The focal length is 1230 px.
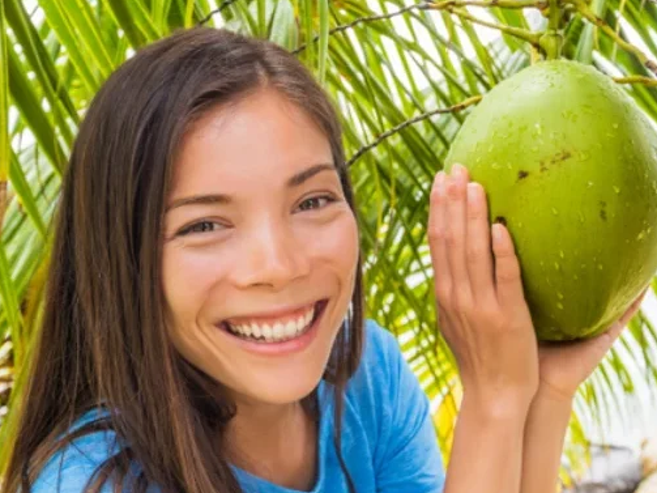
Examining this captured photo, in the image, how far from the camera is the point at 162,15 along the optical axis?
44.1 inches

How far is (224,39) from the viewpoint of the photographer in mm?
949

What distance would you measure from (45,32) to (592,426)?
3356mm

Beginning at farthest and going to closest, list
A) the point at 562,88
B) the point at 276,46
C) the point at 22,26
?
the point at 276,46 > the point at 22,26 > the point at 562,88

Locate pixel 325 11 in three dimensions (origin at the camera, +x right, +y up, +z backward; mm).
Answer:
(-2, 174, -907)

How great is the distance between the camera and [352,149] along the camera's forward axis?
131 cm

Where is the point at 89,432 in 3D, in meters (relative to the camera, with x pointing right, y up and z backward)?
(-0.18, -0.14, -0.95)

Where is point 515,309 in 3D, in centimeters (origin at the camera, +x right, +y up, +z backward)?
(11, -4, -74)

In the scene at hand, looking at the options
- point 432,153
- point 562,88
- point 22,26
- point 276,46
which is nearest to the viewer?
point 562,88

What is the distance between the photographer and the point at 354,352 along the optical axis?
1137mm

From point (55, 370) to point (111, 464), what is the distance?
0.16 m

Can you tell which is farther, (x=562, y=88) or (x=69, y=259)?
(x=69, y=259)

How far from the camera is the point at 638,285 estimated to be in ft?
2.32

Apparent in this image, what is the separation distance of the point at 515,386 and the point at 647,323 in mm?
811

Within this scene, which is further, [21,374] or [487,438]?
[21,374]

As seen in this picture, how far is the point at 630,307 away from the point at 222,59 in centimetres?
35

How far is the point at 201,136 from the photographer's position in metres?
0.88

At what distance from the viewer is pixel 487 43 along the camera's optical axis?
148 cm

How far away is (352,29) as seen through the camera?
128 centimetres

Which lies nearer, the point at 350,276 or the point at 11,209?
the point at 350,276

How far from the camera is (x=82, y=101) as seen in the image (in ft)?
4.84

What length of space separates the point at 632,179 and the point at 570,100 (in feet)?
0.18

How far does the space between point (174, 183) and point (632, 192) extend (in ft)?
1.20
